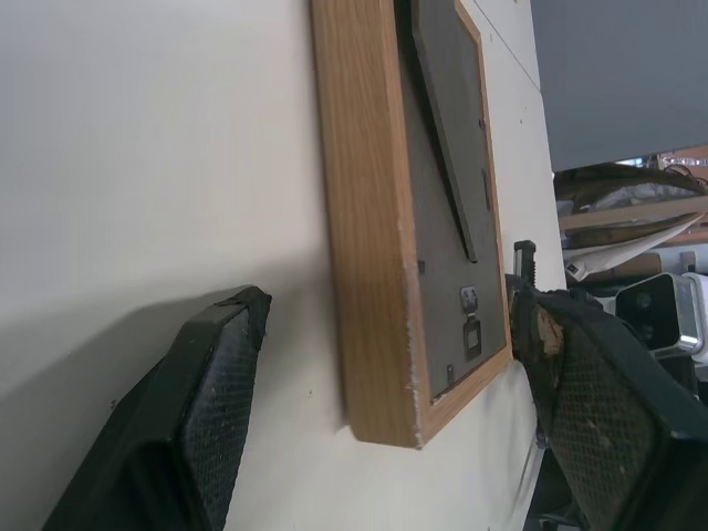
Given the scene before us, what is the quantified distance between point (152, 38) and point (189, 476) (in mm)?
82

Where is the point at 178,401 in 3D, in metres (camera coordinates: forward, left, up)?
(0.062, 0.025, -0.019)

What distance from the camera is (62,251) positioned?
7.0cm

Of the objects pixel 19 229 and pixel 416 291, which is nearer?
pixel 19 229

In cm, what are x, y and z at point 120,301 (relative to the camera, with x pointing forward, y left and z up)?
(7.7, 4.2, -0.6)

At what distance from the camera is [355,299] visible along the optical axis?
0.119 metres

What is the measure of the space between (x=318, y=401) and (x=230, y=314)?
0.169 feet

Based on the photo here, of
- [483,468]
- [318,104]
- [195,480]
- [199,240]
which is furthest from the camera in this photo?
[483,468]

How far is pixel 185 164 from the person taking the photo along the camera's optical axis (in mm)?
90

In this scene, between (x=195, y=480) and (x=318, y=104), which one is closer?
(x=195, y=480)

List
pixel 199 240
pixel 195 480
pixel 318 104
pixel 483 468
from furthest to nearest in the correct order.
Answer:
pixel 483 468, pixel 318 104, pixel 199 240, pixel 195 480

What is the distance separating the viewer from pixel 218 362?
0.071 metres

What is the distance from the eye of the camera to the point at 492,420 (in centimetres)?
25.9

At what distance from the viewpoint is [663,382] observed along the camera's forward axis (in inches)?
2.40

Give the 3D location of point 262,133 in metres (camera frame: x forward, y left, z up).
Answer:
(0.112, 0.024, 0.035)

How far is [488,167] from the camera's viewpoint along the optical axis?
0.727 feet

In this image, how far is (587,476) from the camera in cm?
7.2

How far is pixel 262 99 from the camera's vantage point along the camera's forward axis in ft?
0.372

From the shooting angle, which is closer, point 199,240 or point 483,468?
point 199,240

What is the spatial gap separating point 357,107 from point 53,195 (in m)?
0.077

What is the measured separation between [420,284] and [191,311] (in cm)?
6.1

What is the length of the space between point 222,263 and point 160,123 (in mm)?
31

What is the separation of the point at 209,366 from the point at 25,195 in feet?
0.128
